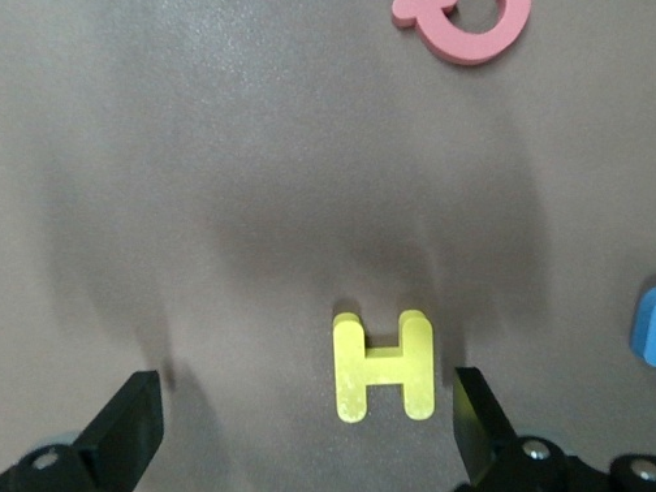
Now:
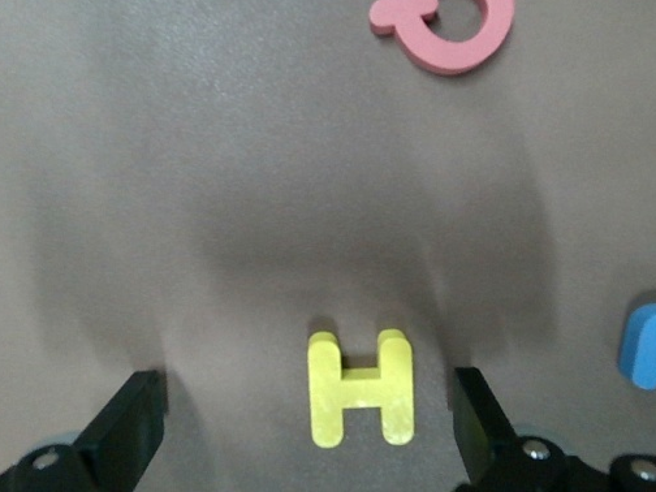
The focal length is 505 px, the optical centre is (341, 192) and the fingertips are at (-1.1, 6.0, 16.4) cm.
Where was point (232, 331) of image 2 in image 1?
[255, 312]
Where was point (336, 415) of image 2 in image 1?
[360, 391]
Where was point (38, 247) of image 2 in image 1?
[54, 238]
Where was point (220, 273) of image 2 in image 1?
[248, 257]
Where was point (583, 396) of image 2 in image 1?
[596, 374]
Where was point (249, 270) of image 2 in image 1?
[276, 253]
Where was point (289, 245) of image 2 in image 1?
[314, 229]
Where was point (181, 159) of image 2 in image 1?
[210, 147]
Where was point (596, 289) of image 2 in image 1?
[609, 271]
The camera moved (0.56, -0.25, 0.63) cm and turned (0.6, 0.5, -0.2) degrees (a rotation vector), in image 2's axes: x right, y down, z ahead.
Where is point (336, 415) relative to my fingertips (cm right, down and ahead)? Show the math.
In image 1: (360, 391)
Lens distortion: small
Without the rotation = (360, 391) rotated by (-0.6, -0.5, 0.2) degrees = (355, 397)
Disparity in x = 355 - 336 = 19 px
Pixels from centre = 355 - 341 = 14 px
Depth = (focal length × move right - pixels from centre × move ahead) / disparity = (505 × 0.56 - 14 × 0.63) / 19 = (282.8 - 8.82) / 19 = 273.98 / 19 = 14.4 cm
Right of the camera = (x - centre x) × depth / focal length = (336 - 341) × 14.4 / 505 = -0.1 cm
Down from the camera = (y - centre y) × depth / focal length = (415 - 192) × 14.4 / 505 = 6.4 cm
Offset = (right, down, depth) - fingertips = (-0.1, 6.4, 14.4) - (-1.1, 6.0, 16.4) = (1.0, 0.4, -2.0) cm
Between the fingers? yes
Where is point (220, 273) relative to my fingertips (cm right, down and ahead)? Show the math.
In image 1: (248, 257)
Lens distortion: small
Without the rotation = (248, 257) rotated by (-0.6, -0.5, 0.2) degrees = (243, 262)
Disparity in x = 243 - 220 = 23 px
Pixels from centre = 243 - 341 = -98 px
Depth = (focal length × move right - pixels from centre × move ahead) / disparity = (505 × 0.56 - (-98) × 0.63) / 23 = (282.8 - (-61.74)) / 23 = 344.54 / 23 = 15.0 cm
Right of the camera = (x - centre x) × depth / focal length = (220 - 341) × 15.0 / 505 = -3.6 cm
Down from the camera = (y - centre y) × depth / focal length = (273 - 192) × 15.0 / 505 = 2.4 cm
Offset = (right, down, depth) - fingertips = (-3.6, 2.4, 15.0) - (-1.1, 6.0, 16.4) = (-2.5, -3.6, -1.4) cm
Between the fingers? no
